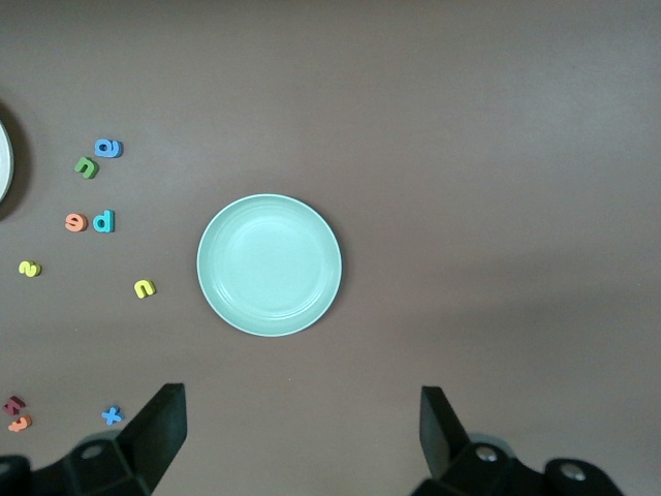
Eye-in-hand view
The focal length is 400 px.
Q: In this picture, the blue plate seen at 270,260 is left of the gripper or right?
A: left
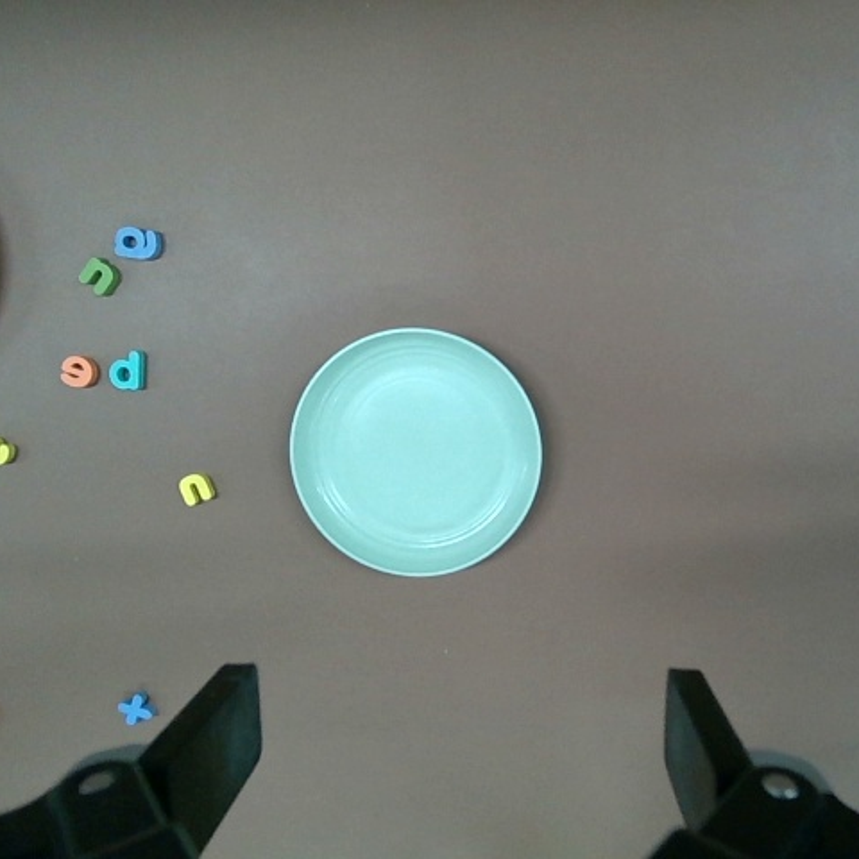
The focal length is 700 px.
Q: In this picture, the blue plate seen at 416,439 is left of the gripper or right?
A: left
